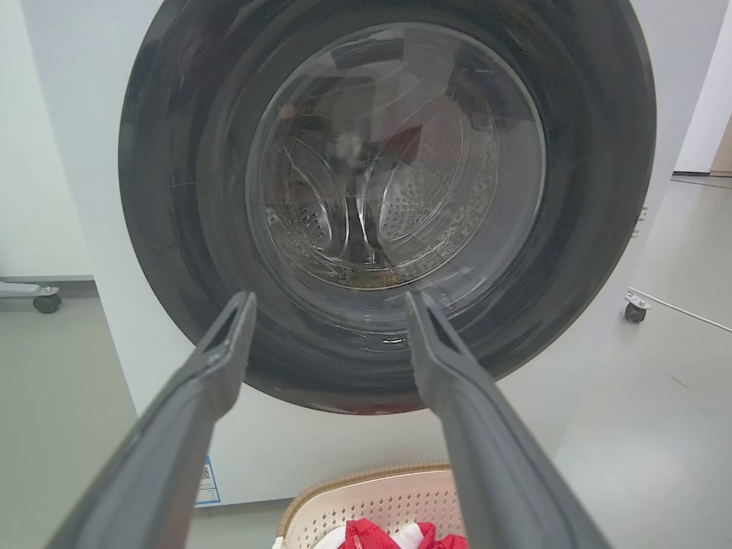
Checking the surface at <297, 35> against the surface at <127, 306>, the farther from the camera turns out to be the surface at <127, 306>.
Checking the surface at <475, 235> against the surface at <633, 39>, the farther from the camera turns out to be the surface at <475, 235>.
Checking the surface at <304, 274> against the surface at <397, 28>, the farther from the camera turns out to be the surface at <304, 274>.
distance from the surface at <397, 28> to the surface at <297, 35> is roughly 3.1 inches
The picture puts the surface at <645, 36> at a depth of 13.2 inches.
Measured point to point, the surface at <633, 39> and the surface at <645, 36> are 1.4 inches apart.
